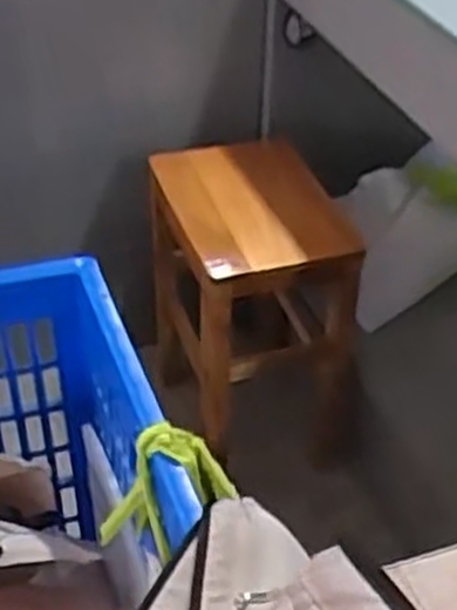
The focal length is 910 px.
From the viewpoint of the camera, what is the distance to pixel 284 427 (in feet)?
4.349

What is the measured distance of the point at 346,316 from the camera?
126.8 cm

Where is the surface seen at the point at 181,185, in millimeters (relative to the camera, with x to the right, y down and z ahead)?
(-63, -158, 1270)

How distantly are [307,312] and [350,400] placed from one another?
0.155m

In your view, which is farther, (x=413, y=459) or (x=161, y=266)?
(x=161, y=266)

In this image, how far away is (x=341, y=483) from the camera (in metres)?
1.345

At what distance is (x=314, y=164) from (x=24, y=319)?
726mm

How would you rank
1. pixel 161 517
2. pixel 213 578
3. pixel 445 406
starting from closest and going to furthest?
pixel 213 578 → pixel 161 517 → pixel 445 406

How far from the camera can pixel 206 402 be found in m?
1.325

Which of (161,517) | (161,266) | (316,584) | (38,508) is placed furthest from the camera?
(161,266)

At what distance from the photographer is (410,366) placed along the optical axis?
50.63 inches

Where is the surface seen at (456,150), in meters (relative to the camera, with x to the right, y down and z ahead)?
(0.381, -0.255, 1.545)

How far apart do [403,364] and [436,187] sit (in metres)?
0.294

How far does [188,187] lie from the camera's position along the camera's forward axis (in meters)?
1.268

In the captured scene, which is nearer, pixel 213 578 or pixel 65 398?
pixel 213 578

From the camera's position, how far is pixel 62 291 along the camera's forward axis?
1.038 m

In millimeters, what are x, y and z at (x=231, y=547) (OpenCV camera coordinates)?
(2, 195, 722)

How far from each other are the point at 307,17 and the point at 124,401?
2.108 feet

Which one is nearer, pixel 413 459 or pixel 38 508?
pixel 38 508

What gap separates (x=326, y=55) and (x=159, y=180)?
14.27 inches

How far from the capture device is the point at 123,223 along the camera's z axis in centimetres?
150.5

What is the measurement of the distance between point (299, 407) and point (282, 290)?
0.656 feet

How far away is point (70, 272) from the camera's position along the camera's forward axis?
1.032 metres
